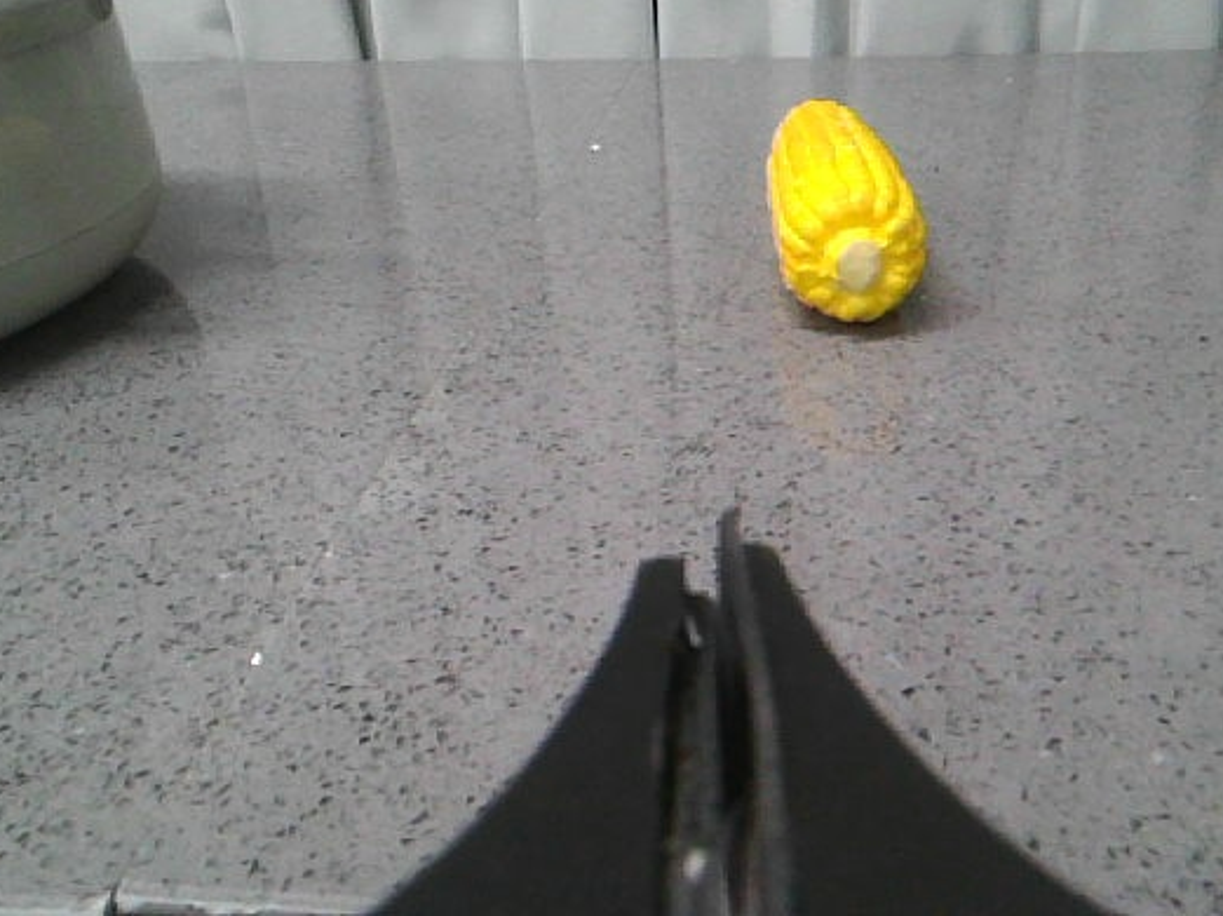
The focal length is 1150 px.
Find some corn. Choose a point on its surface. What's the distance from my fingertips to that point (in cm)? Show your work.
Where the fingertips would meet: at (719, 642), depth ≈ 11.7 cm
Corn: at (846, 210), depth ≈ 35.7 cm
Forward = object depth - fingertip depth = 35.7 - 11.7 = 24.0 cm
Right of the fingertips ≈ 4.5 cm
Down from the fingertips ≈ -6.7 cm
Total distance = √(forward² + right² + down²) = √(24.0² + 4.5² + (-6.7)²) = 25.3 cm
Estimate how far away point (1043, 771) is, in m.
0.210
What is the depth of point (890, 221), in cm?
35.8
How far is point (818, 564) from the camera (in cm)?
26.6
